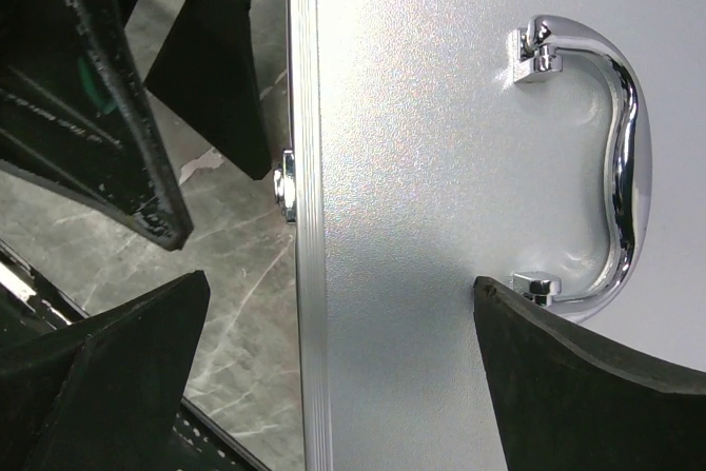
Distance the end effector must still advance to come level with the curved handle near (554, 38)? (Unit: inches) Digits only.
2.2
Quick one: lateral offset from the jaws to the curved handle near (554, 38)? (Unit: inches) Digits only. Positive means left.
-2.7
